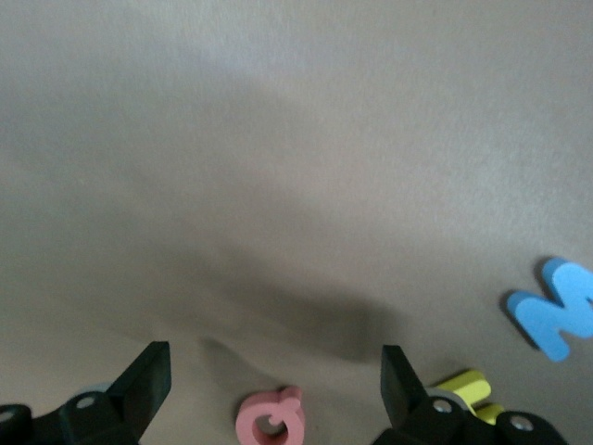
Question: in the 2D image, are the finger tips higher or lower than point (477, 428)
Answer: Higher

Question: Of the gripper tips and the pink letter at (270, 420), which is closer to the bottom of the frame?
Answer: The pink letter at (270, 420)

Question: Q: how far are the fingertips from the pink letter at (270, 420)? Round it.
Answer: Approximately 3 cm

